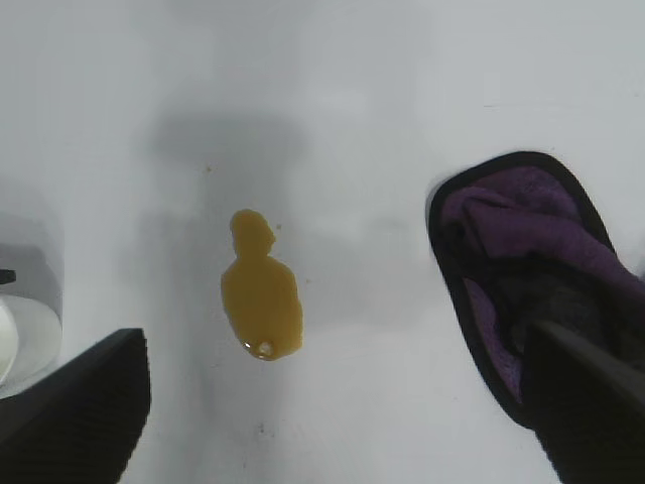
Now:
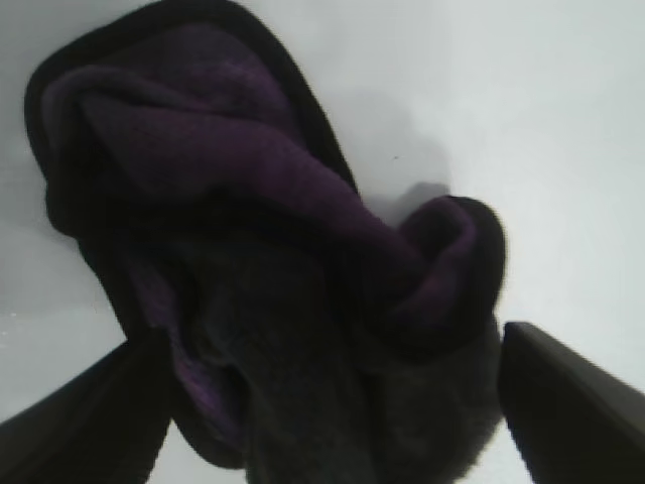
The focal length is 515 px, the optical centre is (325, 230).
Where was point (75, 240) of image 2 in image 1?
[441, 277]
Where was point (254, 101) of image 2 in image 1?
[556, 206]
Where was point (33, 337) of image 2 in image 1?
[413, 328]
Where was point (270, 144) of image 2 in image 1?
[569, 228]
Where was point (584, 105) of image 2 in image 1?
out of view
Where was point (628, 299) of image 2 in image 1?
out of view
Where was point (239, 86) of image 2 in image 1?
[548, 198]
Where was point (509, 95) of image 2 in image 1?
out of view
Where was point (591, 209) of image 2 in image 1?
out of view
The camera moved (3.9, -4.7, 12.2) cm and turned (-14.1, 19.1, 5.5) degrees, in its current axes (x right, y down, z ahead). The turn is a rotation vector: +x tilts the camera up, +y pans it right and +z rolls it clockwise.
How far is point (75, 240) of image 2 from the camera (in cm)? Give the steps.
In image 1: (441, 277)
Lens distortion: small
With the camera's turn undone = (441, 277) rotated by (14.1, -19.1, -5.5) degrees = (265, 146)
Disparity in x = 265 - 75 = 190 px
Pixels from centre = 265 - 325 = -60 px
Depth = (focal length * move right - pixels from centre * move ahead) / disparity = (515 * 3.9 - (-60) * 12.2) / 190 = (2008.5 - (-732)) / 190 = 2740.5 / 190 = 14.4 cm
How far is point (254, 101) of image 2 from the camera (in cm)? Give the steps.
In image 1: (556, 206)
Lens distortion: small
With the camera's turn undone = (556, 206) rotated by (14.1, -19.1, -5.5) degrees = (367, 68)
Disparity in x = 367 - 254 = 113 px
Pixels from centre = 367 - 325 = 42 px
Depth = (focal length * move right - pixels from centre * move ahead) / disparity = (515 * 3.9 - 42 * 12.2) / 113 = (2008.5 - 512.4) / 113 = 1496.1 / 113 = 13.2 cm
